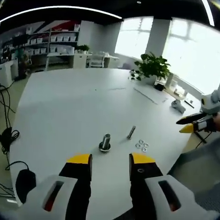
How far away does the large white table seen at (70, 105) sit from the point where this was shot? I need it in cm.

Somewhere near 45.3cm.

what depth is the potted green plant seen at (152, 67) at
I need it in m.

Somewhere near 0.916m.

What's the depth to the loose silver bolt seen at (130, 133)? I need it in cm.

That's 34.2cm.

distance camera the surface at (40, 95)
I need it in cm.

Close to 46.7cm.

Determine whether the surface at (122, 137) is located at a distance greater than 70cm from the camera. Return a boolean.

false

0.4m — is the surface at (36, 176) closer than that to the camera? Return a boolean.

true

